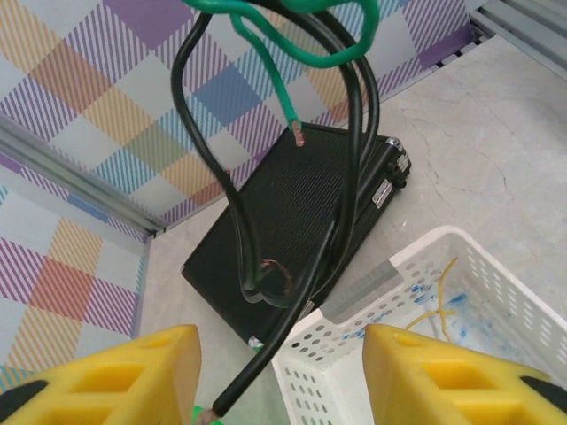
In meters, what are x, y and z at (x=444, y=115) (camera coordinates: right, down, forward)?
(0.227, -0.134, 0.472)

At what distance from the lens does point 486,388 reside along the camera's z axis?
6.4cm

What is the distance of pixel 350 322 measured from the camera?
0.342 meters

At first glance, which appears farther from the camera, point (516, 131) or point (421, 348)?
point (516, 131)

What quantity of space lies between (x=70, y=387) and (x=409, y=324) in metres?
0.339

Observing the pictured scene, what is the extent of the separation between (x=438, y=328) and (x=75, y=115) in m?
0.631

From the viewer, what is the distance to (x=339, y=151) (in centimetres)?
45.3

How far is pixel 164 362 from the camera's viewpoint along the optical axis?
7.1 cm

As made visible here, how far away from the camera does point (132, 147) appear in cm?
65.5

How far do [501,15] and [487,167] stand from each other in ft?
0.921

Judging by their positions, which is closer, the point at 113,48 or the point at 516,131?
the point at 516,131

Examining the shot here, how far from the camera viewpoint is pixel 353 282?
419 mm

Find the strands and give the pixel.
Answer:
(359, 133)

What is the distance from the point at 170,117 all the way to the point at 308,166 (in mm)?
298

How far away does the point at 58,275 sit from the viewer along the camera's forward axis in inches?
22.34

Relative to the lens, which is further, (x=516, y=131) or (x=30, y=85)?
(x=30, y=85)

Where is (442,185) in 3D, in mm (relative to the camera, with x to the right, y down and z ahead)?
(199, -34, 419)

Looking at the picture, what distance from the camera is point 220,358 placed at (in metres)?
0.470
